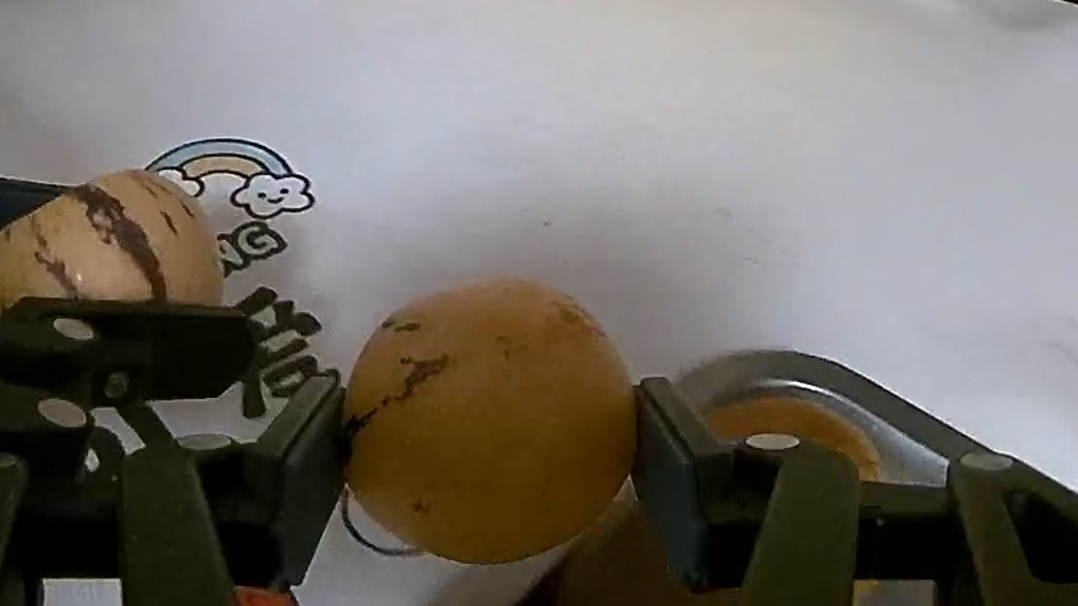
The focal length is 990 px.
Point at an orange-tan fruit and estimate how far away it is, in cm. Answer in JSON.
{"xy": [488, 418], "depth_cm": 12.5}
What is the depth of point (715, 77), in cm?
36.5
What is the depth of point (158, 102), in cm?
31.6
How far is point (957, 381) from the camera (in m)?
0.26
